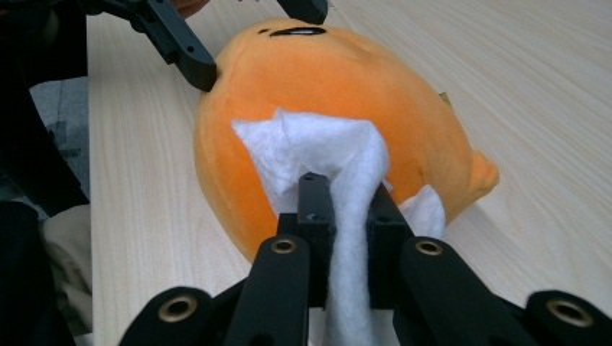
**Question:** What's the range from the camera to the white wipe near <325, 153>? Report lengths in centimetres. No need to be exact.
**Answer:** 10 centimetres

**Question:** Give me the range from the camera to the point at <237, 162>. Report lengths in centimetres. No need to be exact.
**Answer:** 11 centimetres

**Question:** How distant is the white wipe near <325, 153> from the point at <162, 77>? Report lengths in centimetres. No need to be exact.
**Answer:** 25 centimetres

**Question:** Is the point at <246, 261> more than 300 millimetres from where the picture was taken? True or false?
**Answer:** False

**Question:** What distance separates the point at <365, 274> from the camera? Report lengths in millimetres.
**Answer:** 76 millimetres

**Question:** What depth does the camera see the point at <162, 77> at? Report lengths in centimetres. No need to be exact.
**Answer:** 29 centimetres

